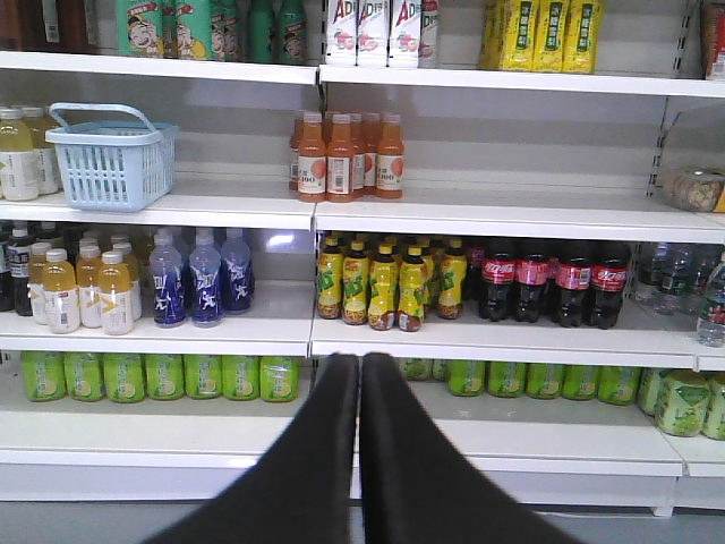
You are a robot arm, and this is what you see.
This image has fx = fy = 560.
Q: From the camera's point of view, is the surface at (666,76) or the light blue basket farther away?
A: The surface at (666,76).
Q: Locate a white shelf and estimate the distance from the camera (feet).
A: (228,204), 4.0 ft
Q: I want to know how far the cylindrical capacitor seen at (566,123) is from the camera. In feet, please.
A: I don't see any cylindrical capacitor in this image.
